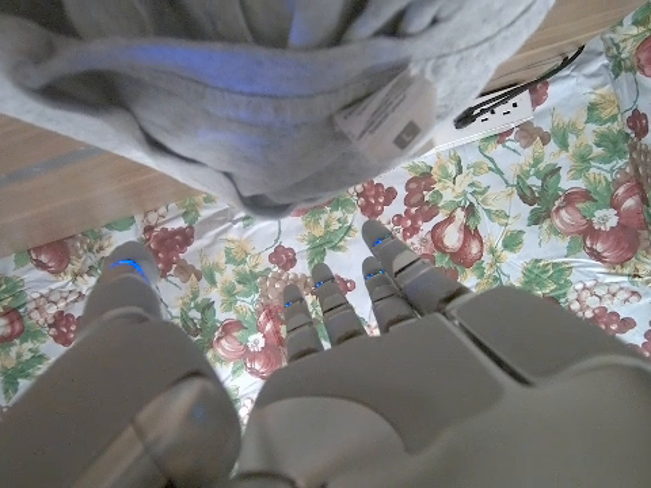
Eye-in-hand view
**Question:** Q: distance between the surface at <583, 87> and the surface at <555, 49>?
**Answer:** roughly 24.5 centimetres

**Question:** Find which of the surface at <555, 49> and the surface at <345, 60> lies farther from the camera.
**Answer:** the surface at <555, 49>

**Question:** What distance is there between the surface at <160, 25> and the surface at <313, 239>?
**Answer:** roughly 41.0 centimetres

